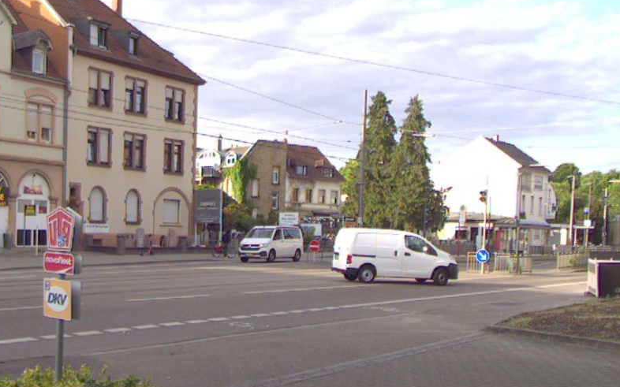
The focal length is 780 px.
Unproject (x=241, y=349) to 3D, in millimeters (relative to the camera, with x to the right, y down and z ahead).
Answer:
(-988, 2155, 11095)

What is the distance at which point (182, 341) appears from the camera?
1187 cm

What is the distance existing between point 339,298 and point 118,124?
3048 centimetres

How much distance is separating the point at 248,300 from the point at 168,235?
30.8 meters

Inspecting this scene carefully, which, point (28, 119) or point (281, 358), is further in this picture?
point (28, 119)

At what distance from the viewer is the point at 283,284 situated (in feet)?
76.2

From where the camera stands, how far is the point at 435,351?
1162 centimetres

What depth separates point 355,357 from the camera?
10753mm

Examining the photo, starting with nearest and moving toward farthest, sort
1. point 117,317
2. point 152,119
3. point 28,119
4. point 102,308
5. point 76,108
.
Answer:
point 117,317, point 102,308, point 28,119, point 76,108, point 152,119

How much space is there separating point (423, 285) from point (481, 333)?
1180 centimetres

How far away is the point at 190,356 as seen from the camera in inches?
409

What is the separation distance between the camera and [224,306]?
17090 millimetres

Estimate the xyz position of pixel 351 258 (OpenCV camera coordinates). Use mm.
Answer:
(1368, 2201, 27974)

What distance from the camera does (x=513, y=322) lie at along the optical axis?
14154 mm

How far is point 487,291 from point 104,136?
28.6 metres

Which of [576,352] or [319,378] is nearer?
[319,378]

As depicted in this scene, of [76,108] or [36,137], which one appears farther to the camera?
[76,108]

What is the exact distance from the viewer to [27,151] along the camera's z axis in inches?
1605

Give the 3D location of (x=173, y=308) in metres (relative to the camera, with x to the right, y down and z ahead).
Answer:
(-2.86, 2.30, 15.94)

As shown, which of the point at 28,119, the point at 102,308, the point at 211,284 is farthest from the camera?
the point at 28,119

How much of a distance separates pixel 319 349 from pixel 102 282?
11.3 m

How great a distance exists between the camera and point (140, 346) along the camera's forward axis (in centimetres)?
1124

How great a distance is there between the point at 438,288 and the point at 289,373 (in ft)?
52.5
